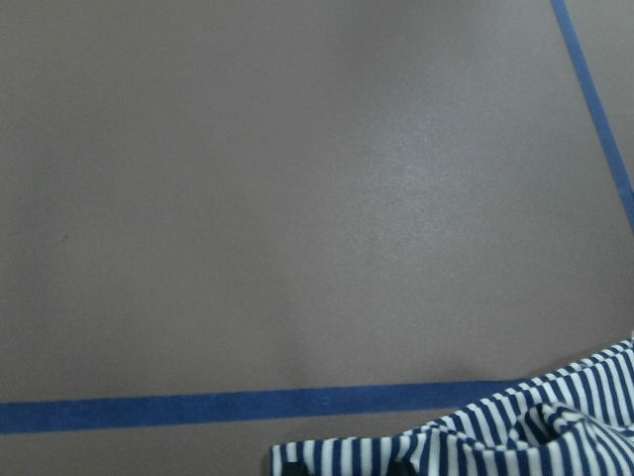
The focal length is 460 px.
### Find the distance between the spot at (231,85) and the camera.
The distance from the camera to the spot at (231,85) is 8.5in.

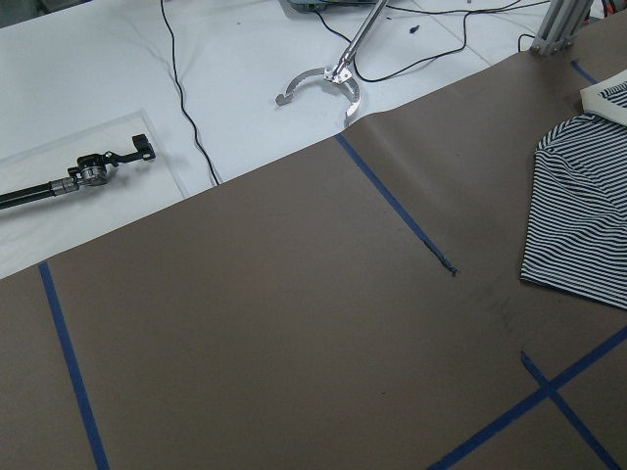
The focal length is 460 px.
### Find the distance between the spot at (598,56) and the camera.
The distance from the camera to the spot at (598,56) is 28.5in.

